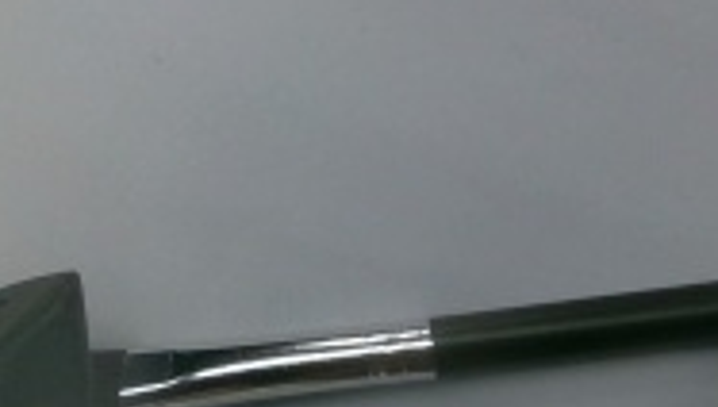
[request] how far is it point column 712, row 117 to point column 36, row 170
a: 22 centimetres b: 10 centimetres c: 15 centimetres d: 6 centimetres
[reply] b
[request] Please determine how far apart point column 359, row 86 and point column 604, row 159 are. Roughly is fine.
[reply] 4 centimetres
[request] Please report the distance between the lens and point column 359, row 86.
a: 7 centimetres b: 12 centimetres
[reply] b
[request] How much distance separates the camera from point column 712, row 117?
a: 12 centimetres b: 40 centimetres c: 74 centimetres d: 21 centimetres
[reply] a
[request] how far away is point column 527, row 120 from point column 159, row 197
a: 8 centimetres b: 5 centimetres
[reply] b
[request] Point column 159, row 197 is how far from the camera?
a: 12 centimetres b: 7 centimetres c: 20 centimetres
[reply] a
[request] Tell me the distance from the camera to point column 36, row 170.
a: 8 centimetres b: 12 centimetres
[reply] b
